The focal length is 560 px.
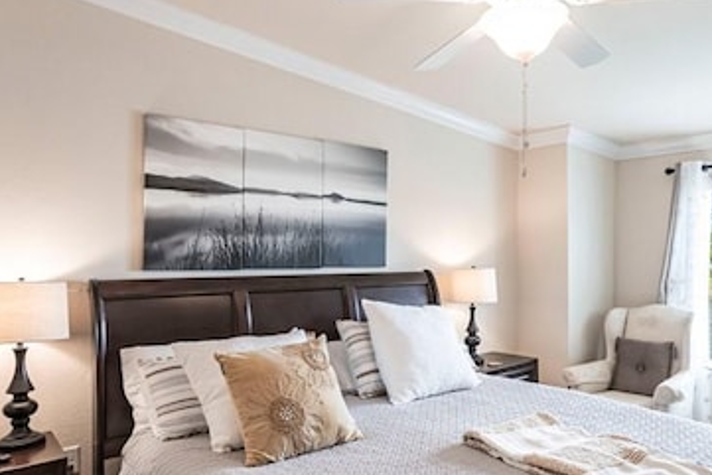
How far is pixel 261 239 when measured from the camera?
3.12 m

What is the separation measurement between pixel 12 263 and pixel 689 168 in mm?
4402

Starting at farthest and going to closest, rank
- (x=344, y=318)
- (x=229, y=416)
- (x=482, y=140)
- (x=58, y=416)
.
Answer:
(x=482, y=140) → (x=344, y=318) → (x=58, y=416) → (x=229, y=416)

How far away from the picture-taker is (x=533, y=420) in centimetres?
214

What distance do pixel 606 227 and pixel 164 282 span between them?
3.63 meters

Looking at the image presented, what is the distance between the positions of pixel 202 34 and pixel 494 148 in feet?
7.91

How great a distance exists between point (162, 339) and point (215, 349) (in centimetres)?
37

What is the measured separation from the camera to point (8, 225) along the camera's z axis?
2477mm

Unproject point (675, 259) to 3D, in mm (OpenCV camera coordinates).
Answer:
(2569, 174, 4180)

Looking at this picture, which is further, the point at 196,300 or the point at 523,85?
the point at 523,85

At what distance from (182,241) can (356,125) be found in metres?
1.29

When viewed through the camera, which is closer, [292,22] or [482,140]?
[292,22]

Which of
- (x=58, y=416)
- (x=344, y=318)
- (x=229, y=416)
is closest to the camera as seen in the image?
(x=229, y=416)

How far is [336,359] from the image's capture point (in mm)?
2886

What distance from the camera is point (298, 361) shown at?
218 centimetres

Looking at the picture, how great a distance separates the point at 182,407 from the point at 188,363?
170 mm

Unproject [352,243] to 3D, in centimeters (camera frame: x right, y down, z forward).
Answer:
(0, 4, 347)

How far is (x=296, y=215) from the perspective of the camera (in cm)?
324

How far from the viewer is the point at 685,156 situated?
14.3ft

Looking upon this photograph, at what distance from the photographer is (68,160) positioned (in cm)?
261

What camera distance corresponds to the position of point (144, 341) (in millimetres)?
2612

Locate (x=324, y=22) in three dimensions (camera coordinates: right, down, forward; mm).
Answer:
(-131, -1031, 2797)
